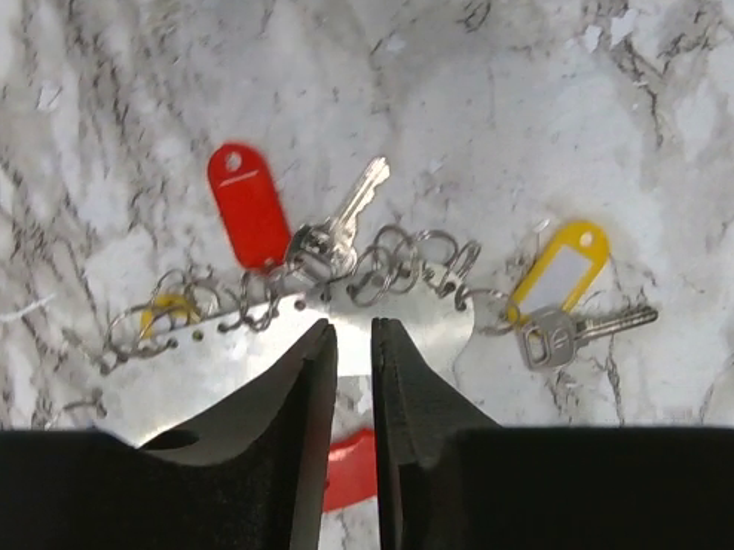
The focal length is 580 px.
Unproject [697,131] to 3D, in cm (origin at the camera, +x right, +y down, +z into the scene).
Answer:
(11.8, -5.1, 20.2)

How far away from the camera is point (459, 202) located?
209 mm

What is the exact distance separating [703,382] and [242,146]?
19.7cm

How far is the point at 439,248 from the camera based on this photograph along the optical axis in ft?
0.699

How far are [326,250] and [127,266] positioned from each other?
7.4cm

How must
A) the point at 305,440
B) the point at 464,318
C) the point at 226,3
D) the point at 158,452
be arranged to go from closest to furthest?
the point at 158,452 → the point at 305,440 → the point at 226,3 → the point at 464,318

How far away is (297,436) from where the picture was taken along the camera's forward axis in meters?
0.087

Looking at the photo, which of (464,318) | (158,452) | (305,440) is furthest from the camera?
(464,318)

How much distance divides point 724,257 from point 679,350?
0.038m

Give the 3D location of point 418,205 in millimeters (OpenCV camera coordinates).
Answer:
(19, -25, 210)

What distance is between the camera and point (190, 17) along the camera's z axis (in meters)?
0.197

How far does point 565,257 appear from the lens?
21.3cm

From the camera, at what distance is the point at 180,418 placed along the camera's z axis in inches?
9.10

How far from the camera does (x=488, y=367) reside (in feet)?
0.733

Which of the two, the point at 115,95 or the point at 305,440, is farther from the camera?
the point at 115,95

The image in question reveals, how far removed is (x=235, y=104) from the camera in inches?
8.00

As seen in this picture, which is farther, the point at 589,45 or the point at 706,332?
the point at 706,332

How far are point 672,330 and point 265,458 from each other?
0.199 meters

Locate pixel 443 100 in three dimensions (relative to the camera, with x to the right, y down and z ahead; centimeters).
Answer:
(2.7, -6.1, 20.1)

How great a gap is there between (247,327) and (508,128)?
4.74 inches

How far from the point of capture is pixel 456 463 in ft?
0.117

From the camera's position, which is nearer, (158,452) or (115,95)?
(158,452)

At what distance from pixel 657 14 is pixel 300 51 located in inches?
4.84
